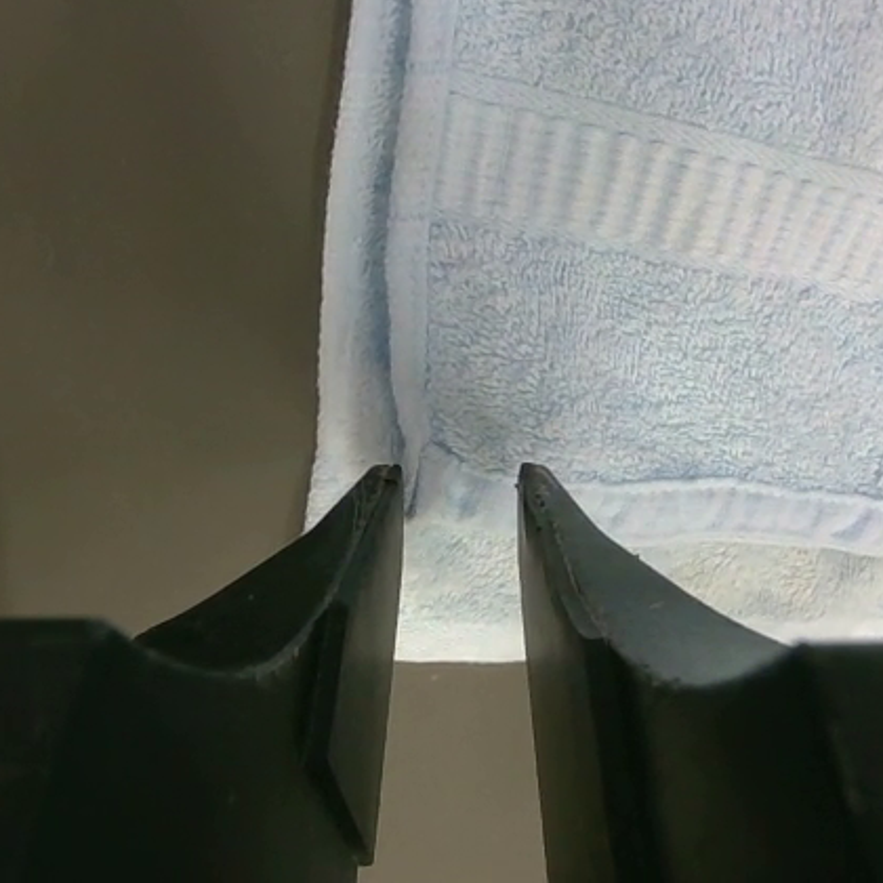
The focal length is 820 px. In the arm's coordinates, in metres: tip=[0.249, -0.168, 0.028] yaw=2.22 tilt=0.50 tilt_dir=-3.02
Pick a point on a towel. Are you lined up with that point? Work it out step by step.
Towel: at (720, 226)
Where the gripper would land: (436, 441)
Gap right in the image ≈ 0.054 m
Gap up in the image ≈ 0.040 m
Image right, in the arm's axes = (cos(yaw), sin(yaw)) = (cos(2.22), sin(2.22)) = (-0.605, 0.797)
Image up, in the arm's axes = (-sin(yaw), cos(yaw)) = (-0.797, -0.605)
Move = gap right × image right + gap up × image up = 0.054 × (-0.605, 0.797) + 0.040 × (-0.797, -0.605) = (-0.065, 0.019) m
New position = tip + move = (0.249, -0.168) + (-0.065, 0.019) = (0.184, -0.149) m
Length of the move = √((-0.065)² + 0.019²) = 0.068 m
Lined up (within 0.02 m)? 0.068 ≥ 0.02, so no
